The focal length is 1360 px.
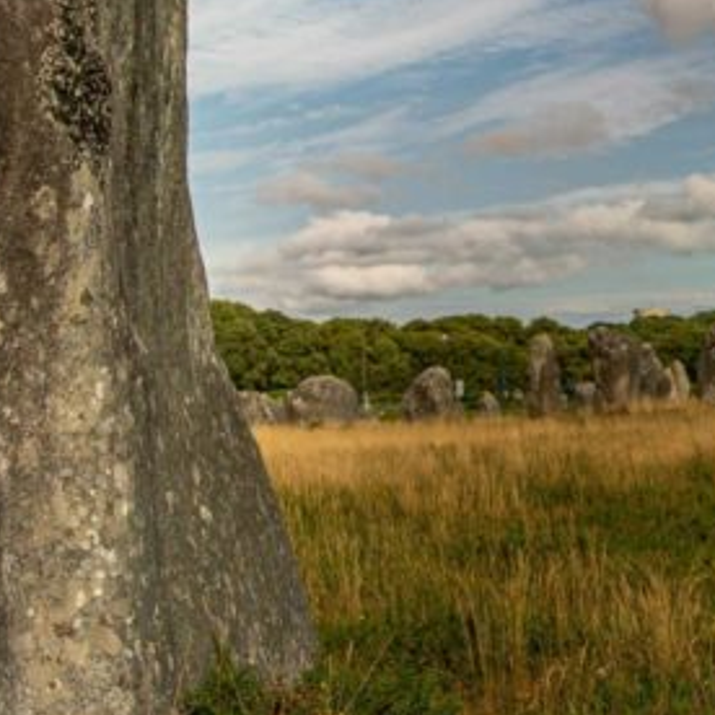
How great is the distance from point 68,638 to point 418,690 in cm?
175

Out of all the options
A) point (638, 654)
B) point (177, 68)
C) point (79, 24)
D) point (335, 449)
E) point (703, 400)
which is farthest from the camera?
point (703, 400)

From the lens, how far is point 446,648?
23.0ft

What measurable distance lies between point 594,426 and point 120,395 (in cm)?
1888

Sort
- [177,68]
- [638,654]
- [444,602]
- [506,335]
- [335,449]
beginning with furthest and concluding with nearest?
[506,335] → [335,449] → [444,602] → [638,654] → [177,68]

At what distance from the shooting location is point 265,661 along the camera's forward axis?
5235mm

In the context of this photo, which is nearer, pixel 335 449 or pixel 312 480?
pixel 312 480

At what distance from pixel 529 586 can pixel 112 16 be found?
4.65 metres

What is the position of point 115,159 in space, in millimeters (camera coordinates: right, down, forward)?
(-774, -645, 4486)

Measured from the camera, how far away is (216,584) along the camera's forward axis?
198 inches

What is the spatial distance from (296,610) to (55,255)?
6.78 ft

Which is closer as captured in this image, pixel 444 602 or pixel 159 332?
pixel 159 332

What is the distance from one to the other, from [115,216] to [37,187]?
0.34 meters

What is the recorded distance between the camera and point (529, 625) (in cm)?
713

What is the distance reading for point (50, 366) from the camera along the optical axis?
4254mm

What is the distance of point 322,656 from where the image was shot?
19.3 ft

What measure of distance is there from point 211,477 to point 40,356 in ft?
3.69

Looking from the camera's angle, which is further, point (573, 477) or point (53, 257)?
point (573, 477)

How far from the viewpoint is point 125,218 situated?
15.1ft

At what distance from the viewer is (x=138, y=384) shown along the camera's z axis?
179 inches

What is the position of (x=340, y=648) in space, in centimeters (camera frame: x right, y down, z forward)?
(-7, 137, 653)

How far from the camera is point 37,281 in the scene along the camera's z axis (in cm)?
422

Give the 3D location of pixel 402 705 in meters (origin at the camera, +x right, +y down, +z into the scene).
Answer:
(0.19, 1.35, 5.38)
